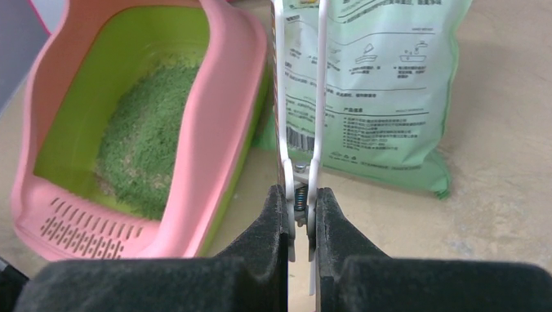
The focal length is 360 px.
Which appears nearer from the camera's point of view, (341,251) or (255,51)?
(341,251)

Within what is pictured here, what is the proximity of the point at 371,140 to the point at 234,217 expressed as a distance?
0.211 metres

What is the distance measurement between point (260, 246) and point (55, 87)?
1.634 feet

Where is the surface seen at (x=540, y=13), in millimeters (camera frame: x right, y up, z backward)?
(339, 183, -421)

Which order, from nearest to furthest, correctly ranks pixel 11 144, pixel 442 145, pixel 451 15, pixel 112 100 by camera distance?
1. pixel 451 15
2. pixel 442 145
3. pixel 112 100
4. pixel 11 144

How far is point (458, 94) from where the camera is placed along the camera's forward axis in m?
0.424

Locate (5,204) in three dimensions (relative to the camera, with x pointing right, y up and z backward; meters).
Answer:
(-0.426, -0.077, -0.596)

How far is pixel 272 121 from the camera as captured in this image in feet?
1.460

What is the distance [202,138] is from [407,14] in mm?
227

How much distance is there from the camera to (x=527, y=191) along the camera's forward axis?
1.204 ft

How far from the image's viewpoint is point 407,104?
0.325m

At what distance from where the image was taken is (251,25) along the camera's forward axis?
43.0 cm

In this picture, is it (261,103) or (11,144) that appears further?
(11,144)

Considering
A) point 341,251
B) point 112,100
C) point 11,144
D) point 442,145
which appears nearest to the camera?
point 341,251

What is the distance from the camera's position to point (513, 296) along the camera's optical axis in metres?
0.030

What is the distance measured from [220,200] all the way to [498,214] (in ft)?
1.010

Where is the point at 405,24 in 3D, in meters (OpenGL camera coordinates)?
(0.114, 0.115, -0.302)

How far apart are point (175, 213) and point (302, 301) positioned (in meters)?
0.280

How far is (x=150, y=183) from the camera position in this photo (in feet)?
1.675

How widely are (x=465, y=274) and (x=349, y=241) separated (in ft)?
0.183

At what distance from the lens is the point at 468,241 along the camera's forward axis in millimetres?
372

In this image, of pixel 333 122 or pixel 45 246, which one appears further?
pixel 45 246

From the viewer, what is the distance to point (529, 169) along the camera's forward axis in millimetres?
373
